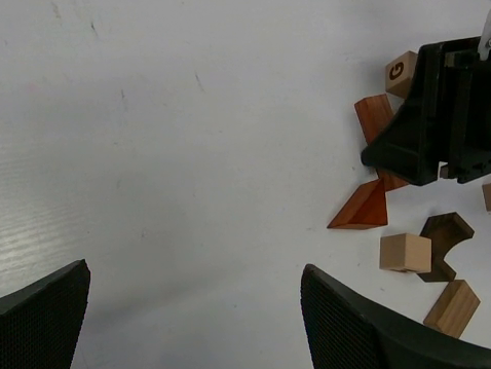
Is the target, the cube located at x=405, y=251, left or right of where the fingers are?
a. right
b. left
a
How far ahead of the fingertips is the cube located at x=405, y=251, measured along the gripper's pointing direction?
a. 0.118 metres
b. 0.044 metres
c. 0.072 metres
a
